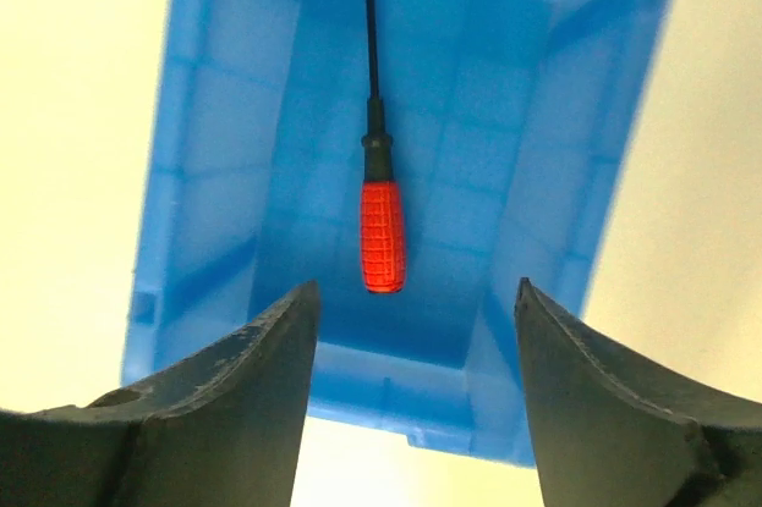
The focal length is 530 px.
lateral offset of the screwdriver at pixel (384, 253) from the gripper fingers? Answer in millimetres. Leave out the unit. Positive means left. 17
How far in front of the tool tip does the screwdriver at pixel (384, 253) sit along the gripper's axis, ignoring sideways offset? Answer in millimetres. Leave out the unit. 78
